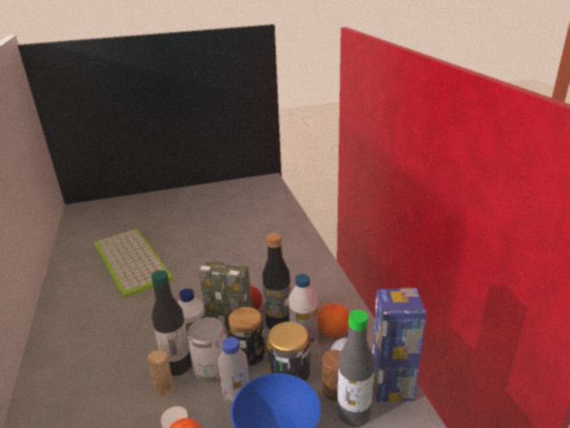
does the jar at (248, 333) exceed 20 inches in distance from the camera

yes

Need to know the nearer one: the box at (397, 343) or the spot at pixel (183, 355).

the box at (397, 343)

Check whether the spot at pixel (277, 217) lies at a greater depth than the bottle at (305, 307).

yes

